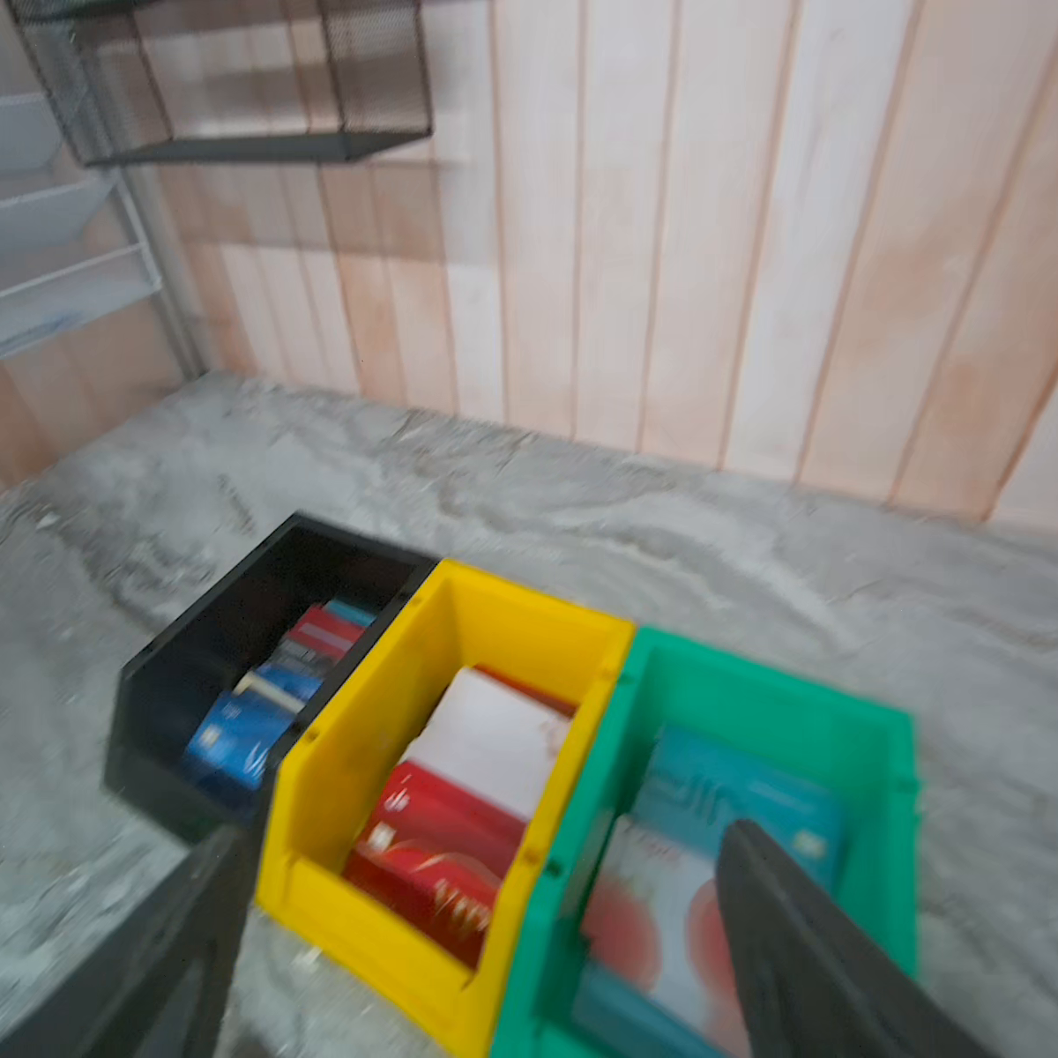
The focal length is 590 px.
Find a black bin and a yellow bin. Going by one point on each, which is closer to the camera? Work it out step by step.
Black bin: at (311, 563), depth ≈ 41.9 cm
Yellow bin: at (470, 619), depth ≈ 35.9 cm
Compare the depths: 35.9 < 41.9
Closer to the camera: yellow bin
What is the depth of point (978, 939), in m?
0.26
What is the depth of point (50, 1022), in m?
0.06
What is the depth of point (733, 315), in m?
0.48
